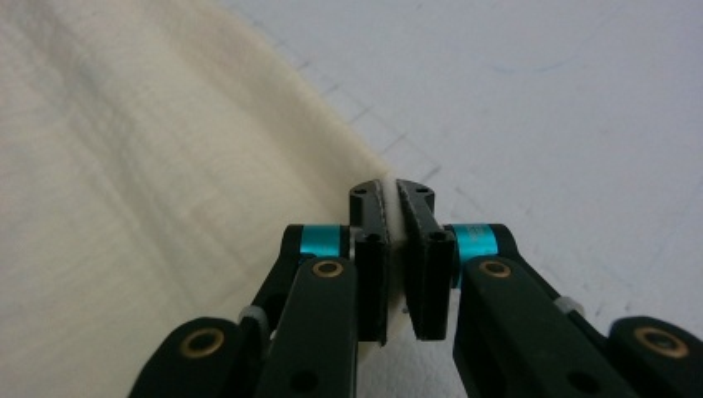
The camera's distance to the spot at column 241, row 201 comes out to 11.9 centimeters.
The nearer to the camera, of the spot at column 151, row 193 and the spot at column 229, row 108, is the spot at column 151, row 193.
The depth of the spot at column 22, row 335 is 10.6 centimeters.
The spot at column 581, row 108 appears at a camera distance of 15.7 centimeters.
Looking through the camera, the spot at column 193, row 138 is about 13.6 centimeters away.
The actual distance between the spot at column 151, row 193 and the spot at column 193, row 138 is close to 2.5 centimeters.
